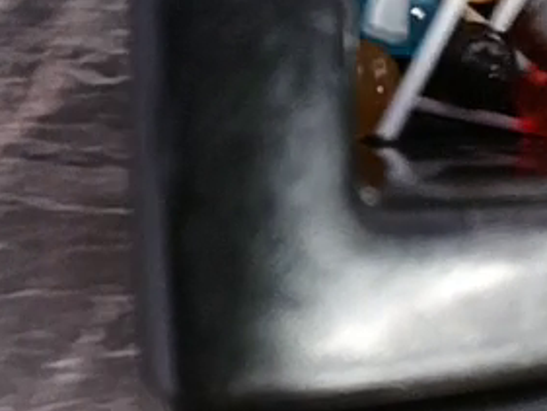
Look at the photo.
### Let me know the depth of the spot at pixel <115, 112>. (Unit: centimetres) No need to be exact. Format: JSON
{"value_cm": 13}

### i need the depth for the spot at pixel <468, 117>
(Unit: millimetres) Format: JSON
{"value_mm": 104}

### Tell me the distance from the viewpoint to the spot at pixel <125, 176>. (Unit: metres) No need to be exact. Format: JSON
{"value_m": 0.13}

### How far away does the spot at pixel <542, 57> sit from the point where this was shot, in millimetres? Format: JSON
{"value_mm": 101}

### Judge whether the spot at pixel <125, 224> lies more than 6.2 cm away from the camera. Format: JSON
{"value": true}

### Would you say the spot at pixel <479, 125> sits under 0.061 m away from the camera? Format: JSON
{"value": false}

